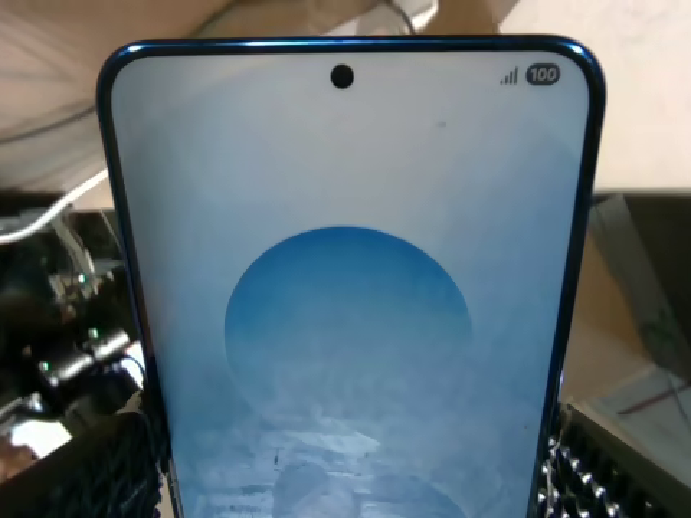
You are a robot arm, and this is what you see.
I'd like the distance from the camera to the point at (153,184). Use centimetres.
I'd say 7.7 centimetres.
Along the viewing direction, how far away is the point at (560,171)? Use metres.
Somewhere near 0.073 metres.
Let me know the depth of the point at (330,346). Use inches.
Close to 3.4 inches.
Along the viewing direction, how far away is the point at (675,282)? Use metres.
It's about 0.918 metres away.
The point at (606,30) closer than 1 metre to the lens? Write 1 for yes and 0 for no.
1
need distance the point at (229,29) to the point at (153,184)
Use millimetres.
Close to 382 millimetres.
